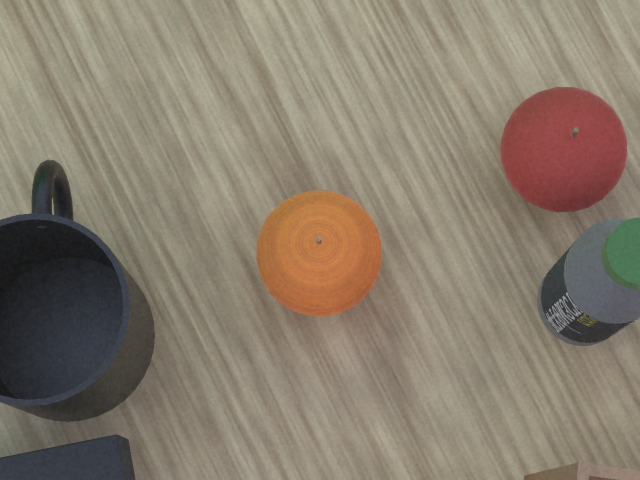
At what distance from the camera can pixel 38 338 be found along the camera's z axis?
0.794 meters

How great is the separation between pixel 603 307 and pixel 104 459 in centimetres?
25.7

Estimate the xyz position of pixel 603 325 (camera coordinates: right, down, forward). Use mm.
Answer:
(137, 41, 716)

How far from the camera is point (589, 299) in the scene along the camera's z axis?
689 mm

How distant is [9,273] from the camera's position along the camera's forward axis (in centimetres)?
78.2

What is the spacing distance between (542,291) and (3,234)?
280mm

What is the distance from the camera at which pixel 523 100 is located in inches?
32.37

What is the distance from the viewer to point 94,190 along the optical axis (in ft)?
2.667

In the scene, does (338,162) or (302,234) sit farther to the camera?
(338,162)

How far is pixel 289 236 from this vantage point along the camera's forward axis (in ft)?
2.456

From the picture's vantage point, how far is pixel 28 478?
29.05 inches

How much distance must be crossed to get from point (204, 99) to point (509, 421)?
24.3 centimetres

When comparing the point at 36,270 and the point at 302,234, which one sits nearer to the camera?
the point at 302,234

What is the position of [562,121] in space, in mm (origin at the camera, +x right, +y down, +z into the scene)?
(124, -61, 757)

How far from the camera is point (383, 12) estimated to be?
83.2 cm

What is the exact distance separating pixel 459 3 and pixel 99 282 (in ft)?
0.833

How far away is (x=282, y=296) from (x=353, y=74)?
0.143 m

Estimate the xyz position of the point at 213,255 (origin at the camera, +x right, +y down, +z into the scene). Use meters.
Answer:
(-0.058, 0.008, 0.806)

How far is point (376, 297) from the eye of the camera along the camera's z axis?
0.801 meters

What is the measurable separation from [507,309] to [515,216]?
0.052 meters
